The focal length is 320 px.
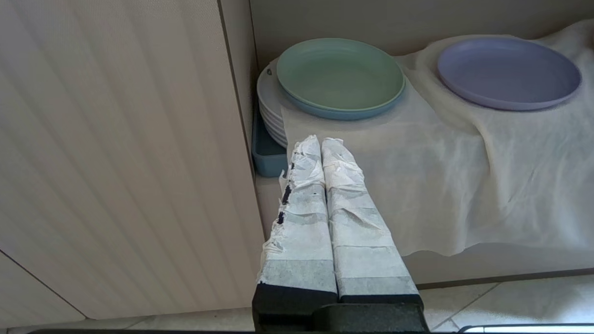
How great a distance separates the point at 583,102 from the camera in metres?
0.46

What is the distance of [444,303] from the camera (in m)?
0.72

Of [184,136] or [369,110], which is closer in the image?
[184,136]

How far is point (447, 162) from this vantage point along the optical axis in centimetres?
44.2

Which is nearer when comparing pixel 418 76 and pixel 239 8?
pixel 239 8

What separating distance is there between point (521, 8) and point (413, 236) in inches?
20.75

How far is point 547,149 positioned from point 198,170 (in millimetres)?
482

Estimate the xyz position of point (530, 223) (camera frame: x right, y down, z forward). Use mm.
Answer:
(379, 92, 515)

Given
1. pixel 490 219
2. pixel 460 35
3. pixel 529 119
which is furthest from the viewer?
pixel 460 35

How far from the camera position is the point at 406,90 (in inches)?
19.45

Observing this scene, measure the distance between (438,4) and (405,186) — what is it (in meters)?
0.41

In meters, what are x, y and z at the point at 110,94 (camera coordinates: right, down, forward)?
(-0.182, -0.071, 0.305)

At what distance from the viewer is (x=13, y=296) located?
52.0 cm

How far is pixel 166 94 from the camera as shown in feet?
1.02

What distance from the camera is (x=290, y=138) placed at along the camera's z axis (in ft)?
1.38

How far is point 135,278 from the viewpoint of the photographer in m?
0.52

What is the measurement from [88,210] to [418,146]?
442mm

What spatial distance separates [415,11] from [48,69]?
2.035 ft

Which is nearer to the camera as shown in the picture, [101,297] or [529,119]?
[529,119]

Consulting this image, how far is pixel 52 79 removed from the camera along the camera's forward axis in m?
0.29

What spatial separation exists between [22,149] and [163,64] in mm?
194

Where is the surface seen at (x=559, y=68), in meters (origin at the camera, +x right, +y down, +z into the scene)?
(0.410, -0.154, 0.497)

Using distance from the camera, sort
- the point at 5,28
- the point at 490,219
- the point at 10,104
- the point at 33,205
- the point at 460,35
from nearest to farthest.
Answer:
the point at 5,28 < the point at 10,104 < the point at 33,205 < the point at 490,219 < the point at 460,35
